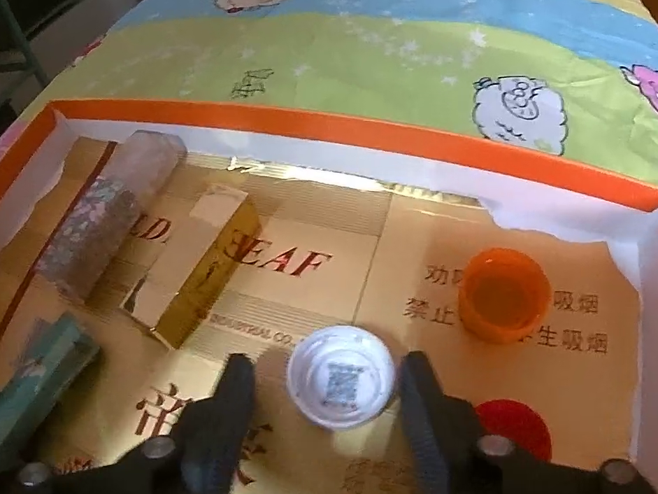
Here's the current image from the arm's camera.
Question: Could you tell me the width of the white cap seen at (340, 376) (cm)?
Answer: Roughly 3.1 cm.

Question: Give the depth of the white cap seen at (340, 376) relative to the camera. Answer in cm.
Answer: Its depth is about 12.3 cm.

